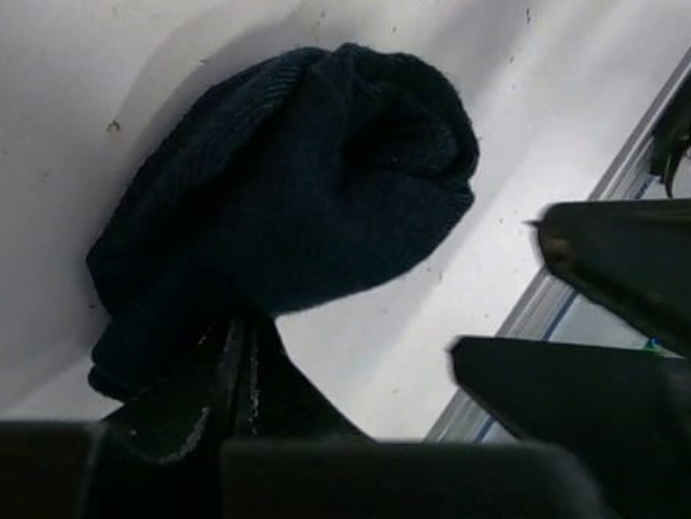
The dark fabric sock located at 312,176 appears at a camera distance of 12.4 centimeters.
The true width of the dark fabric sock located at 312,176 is 5.2 centimeters.
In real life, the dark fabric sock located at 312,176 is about 8.9 centimeters long.
